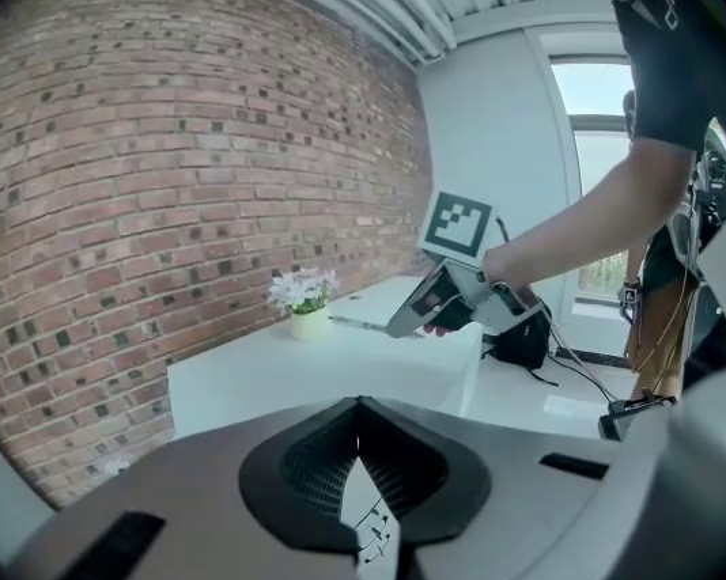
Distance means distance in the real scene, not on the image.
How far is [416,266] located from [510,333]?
2.959ft

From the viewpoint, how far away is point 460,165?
154.4cm

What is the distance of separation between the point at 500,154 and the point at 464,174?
353mm

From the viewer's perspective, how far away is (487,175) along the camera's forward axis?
1440 mm

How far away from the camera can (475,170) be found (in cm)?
148.7

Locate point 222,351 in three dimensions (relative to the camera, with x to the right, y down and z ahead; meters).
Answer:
(-0.429, 0.186, 0.539)

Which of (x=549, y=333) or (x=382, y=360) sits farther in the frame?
(x=549, y=333)

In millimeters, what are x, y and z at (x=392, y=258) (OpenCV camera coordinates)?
(189, -203, 1311)

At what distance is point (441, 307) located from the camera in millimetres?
225

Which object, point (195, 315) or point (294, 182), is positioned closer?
point (195, 315)

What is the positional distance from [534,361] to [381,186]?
167.1 centimetres

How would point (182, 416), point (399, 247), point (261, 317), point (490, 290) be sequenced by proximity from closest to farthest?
point (490, 290) < point (182, 416) < point (261, 317) < point (399, 247)

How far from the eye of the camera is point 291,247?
0.782 meters

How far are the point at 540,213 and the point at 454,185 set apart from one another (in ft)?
2.468

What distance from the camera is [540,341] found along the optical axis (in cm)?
122.3

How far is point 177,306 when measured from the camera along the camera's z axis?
494mm

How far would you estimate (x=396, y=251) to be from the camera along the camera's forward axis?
1.342m

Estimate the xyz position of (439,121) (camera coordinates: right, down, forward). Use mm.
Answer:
(703, -1541, 1515)

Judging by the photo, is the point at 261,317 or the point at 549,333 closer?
the point at 261,317

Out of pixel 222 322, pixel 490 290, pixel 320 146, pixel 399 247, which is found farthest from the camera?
pixel 399 247

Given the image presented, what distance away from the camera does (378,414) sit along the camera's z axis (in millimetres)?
86

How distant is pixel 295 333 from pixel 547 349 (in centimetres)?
178.0

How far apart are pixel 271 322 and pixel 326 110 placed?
1.023m
